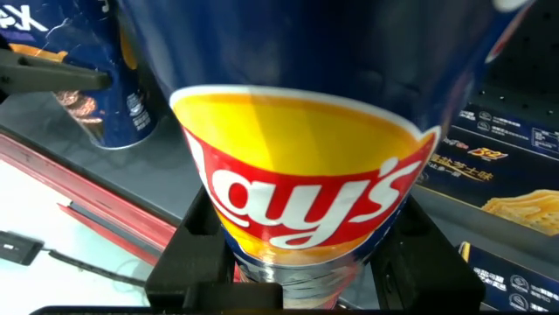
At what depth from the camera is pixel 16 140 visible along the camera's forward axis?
40.4 centimetres

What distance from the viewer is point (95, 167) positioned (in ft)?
1.21

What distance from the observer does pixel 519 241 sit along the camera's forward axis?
0.27m

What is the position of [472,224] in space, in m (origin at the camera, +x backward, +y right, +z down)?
(-0.284, 0.195, 0.067)

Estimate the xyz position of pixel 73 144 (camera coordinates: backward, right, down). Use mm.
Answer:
(-392, -283, -18)

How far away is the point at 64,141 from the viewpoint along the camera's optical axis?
39.7 centimetres

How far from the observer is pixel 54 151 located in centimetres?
38.7

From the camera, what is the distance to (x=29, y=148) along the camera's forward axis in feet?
1.30

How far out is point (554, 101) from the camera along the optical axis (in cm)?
30.7

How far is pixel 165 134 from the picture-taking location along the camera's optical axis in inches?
15.33

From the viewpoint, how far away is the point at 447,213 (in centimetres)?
28.8
